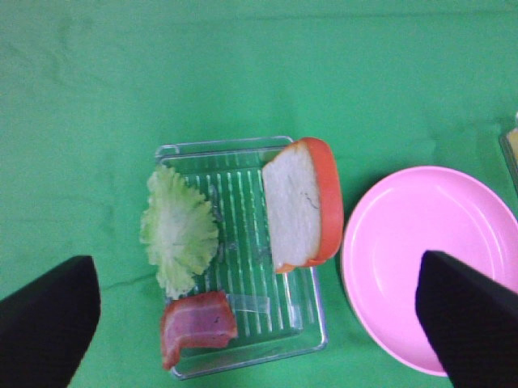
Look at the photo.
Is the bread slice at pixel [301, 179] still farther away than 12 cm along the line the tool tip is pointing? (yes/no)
Yes
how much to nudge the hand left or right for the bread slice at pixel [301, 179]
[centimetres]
3.7 cm to the right
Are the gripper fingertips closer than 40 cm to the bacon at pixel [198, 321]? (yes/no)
Yes
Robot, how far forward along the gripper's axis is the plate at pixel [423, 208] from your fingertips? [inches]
Around 11.5 in
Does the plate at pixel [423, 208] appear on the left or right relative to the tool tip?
Right
